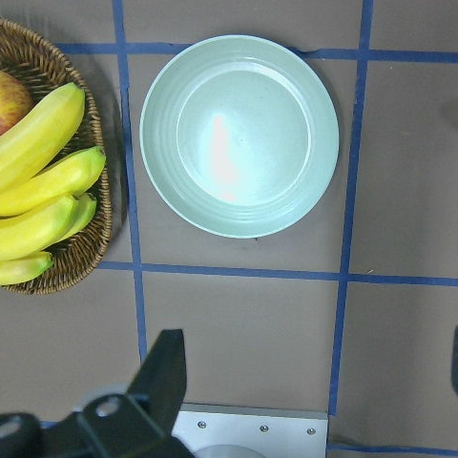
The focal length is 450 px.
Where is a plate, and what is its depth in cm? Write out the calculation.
Pixel: (239, 133)
Edge pixels: (167, 64), (311, 208)
Span in pixels = sqrt((311 - 167)**2 + (208 - 64)**2) = 204 px
Real span ~ 19.6 cm
Distance = focal length * real span / span in pixels = 450 * 19.6 / 204 = 43.2 cm
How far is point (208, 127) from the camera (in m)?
0.453
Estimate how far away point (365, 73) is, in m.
0.437
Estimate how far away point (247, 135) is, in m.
0.454
